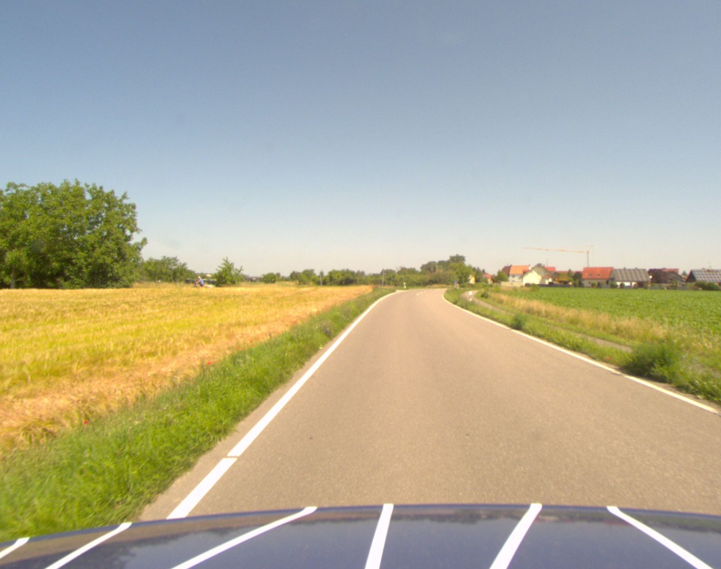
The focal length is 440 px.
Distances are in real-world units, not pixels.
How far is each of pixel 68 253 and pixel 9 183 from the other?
25.3ft

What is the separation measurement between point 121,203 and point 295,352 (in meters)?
42.1

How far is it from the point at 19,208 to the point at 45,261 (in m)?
9.21

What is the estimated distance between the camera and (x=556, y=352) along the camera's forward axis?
10432mm

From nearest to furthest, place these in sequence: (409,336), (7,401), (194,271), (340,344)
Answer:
(7,401) → (340,344) → (409,336) → (194,271)

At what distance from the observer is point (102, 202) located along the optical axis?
137 ft

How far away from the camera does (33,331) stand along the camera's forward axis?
16.4 metres

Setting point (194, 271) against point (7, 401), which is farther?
point (194, 271)

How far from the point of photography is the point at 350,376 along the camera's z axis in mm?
7749

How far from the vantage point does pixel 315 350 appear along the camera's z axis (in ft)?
32.8

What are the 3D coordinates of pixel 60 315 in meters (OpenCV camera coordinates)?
(-13.61, 1.45, 21.01)

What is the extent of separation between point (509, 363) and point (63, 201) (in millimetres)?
46564

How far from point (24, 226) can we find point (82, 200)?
17.3ft

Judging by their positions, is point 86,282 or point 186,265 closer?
point 86,282

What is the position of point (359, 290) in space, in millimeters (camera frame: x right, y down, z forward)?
(106, 688, 42544)

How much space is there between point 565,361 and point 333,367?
503 cm

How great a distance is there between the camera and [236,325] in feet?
55.1

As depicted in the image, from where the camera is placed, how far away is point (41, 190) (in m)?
40.1

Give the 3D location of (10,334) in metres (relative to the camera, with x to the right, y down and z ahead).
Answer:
(-12.04, 1.74, 16.04)

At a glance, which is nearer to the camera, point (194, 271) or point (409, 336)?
point (409, 336)

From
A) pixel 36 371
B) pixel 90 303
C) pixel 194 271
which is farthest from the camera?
pixel 194 271

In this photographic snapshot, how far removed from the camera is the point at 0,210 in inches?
1534

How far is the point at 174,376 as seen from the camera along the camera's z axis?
7.91 meters
